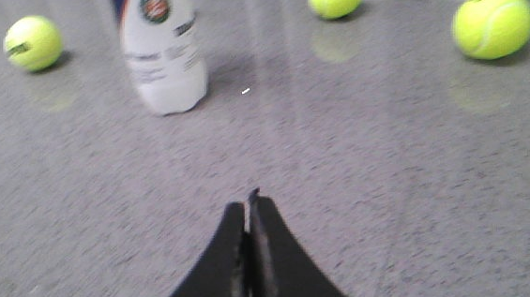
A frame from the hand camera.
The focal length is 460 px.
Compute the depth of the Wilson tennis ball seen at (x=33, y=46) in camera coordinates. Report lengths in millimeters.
575 mm

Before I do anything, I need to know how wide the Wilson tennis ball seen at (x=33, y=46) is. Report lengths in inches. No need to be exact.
3 in

